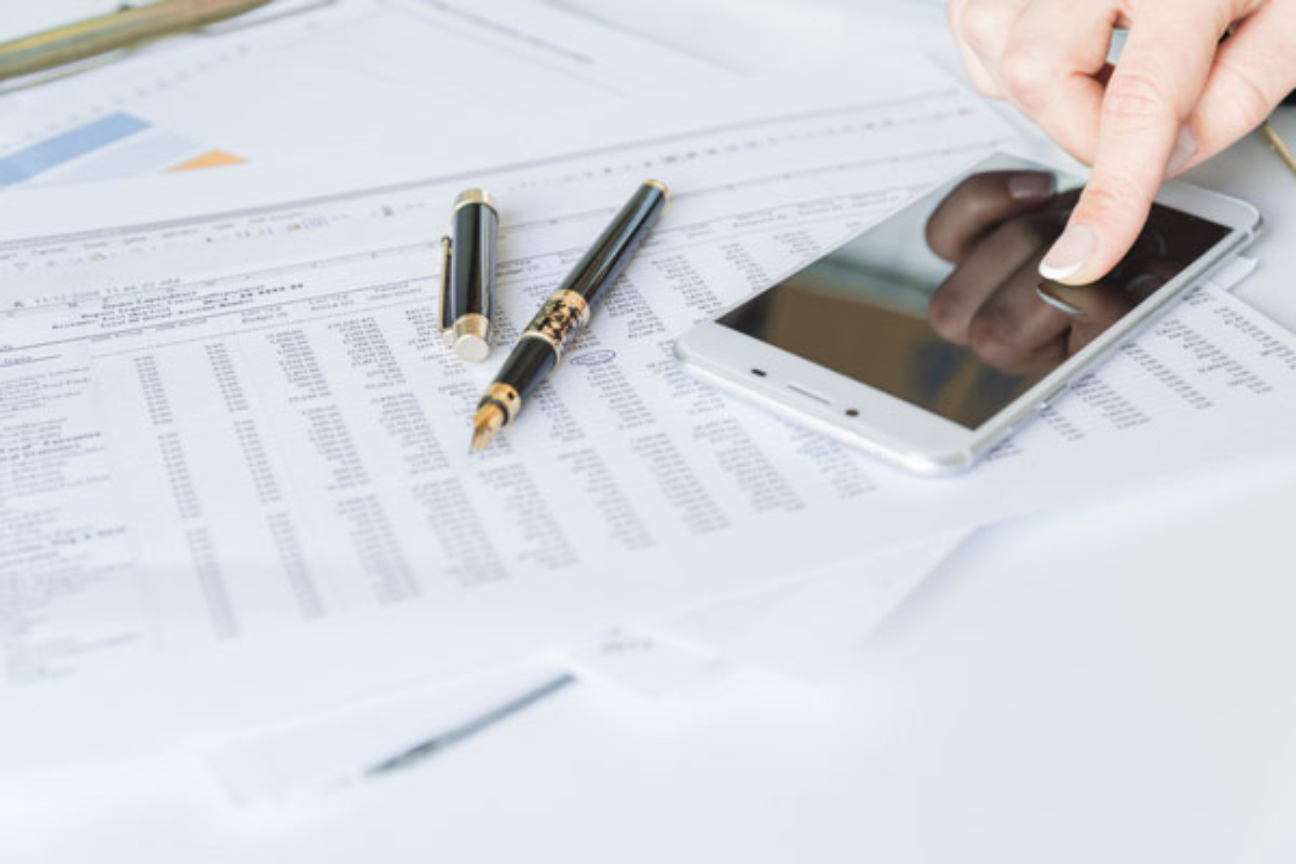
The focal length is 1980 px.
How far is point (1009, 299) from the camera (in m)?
0.532
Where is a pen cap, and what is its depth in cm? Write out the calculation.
Position in the image: (471, 277)
Edge pixels: (465, 359), (476, 191)
Apparent span = √((476 − 465)² + (359 − 191)²) = 168 px
Actual span ≈ 4.6 cm
Distance = focal length × actual span / apparent span = 1980 × 4.6 / 168 = 54.2 cm
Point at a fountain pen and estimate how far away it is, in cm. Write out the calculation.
Position in the image: (567, 312)
Edge pixels: (469, 450), (662, 182)
Apparent span = √((662 − 469)² + (450 − 182)²) = 330 px
Actual span ≈ 8.7 cm
Distance = focal length × actual span / apparent span = 1980 × 8.7 / 330 = 52.2 cm
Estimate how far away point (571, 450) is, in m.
0.485
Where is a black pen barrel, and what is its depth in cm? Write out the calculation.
Position in the image: (616, 243)
Edge pixels: (579, 294), (664, 184)
Apparent span = √((664 − 579)² + (294 − 184)²) = 139 px
Actual span ≈ 3.9 cm
Distance = focal length × actual span / apparent span = 1980 × 3.9 / 139 = 55.6 cm
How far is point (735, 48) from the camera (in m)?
0.710
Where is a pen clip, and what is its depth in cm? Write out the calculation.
Position in the image: (446, 292)
Edge pixels: (443, 338), (446, 238)
Apparent span = √((446 − 443)² + (338 − 238)²) = 100 px
Actual span ≈ 2.6 cm
Distance = focal length × actual span / apparent span = 1980 × 2.6 / 100 = 51.5 cm
